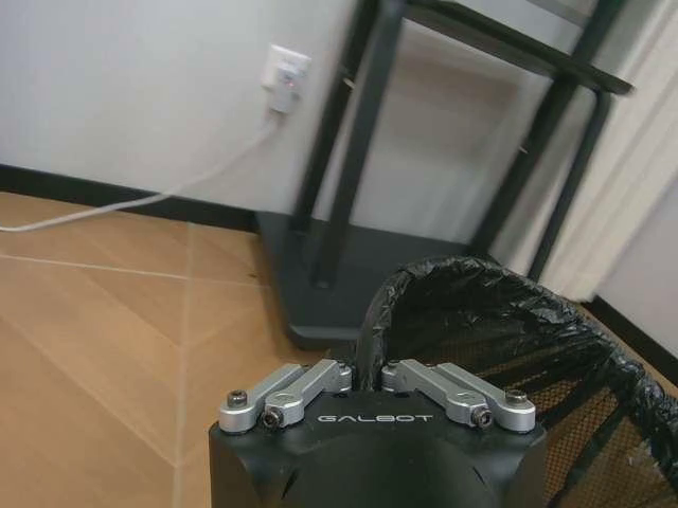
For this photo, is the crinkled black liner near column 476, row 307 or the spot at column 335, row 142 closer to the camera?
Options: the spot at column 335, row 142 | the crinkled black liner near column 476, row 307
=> the crinkled black liner near column 476, row 307
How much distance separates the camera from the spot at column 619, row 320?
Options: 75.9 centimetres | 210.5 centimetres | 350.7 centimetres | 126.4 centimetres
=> 126.4 centimetres
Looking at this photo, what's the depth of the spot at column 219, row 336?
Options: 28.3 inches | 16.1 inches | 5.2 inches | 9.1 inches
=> 28.3 inches
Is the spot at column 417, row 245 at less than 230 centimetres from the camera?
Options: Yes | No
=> Yes
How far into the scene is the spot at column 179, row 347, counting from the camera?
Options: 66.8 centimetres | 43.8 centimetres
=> 66.8 centimetres
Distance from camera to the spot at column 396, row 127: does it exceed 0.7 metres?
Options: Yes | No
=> Yes
